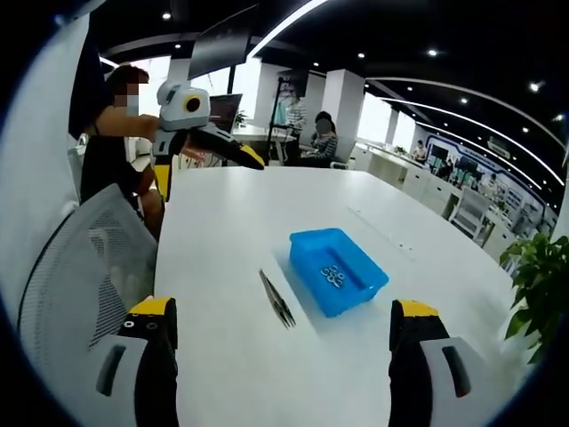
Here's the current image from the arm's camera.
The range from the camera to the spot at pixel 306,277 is 12.4 inches.
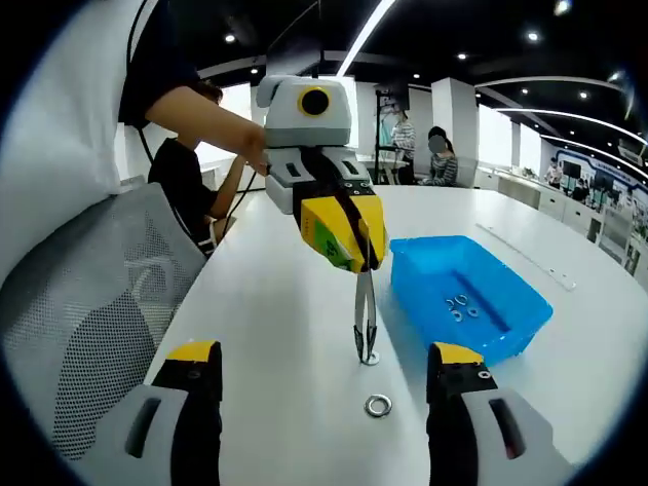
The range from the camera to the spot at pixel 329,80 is 5.8 inches.
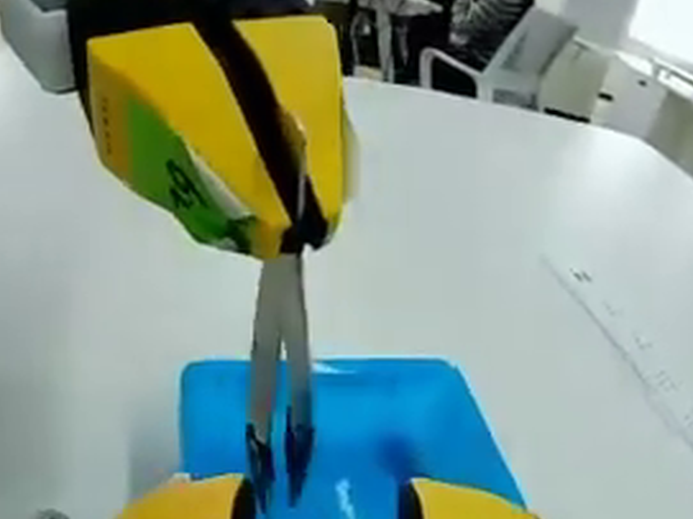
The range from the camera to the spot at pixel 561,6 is 137.7 inches.
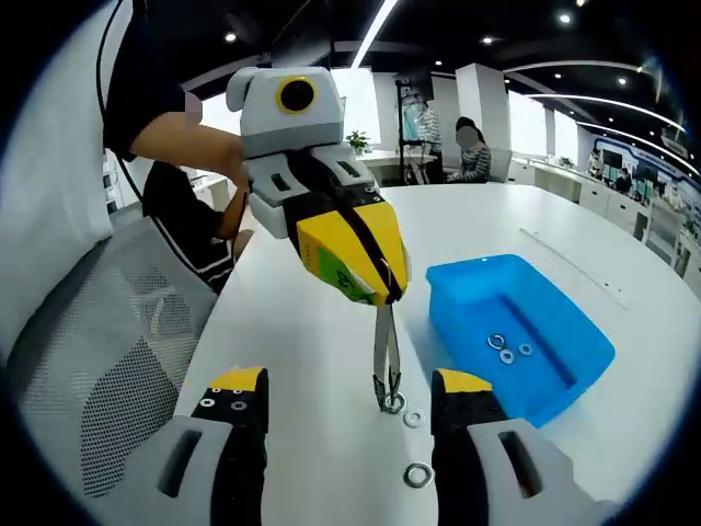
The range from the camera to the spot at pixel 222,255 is 27.8 inches.
